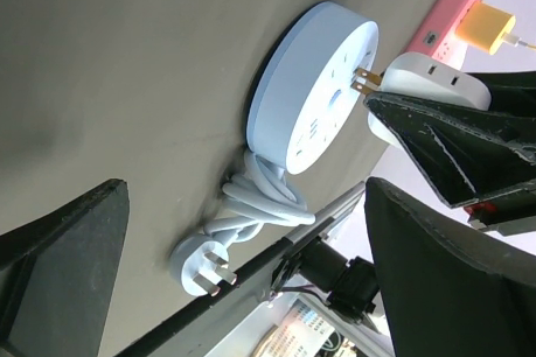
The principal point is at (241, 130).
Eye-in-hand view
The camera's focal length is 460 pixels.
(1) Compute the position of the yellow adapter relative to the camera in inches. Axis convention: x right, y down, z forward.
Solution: 10.2, -4.4, 18.8
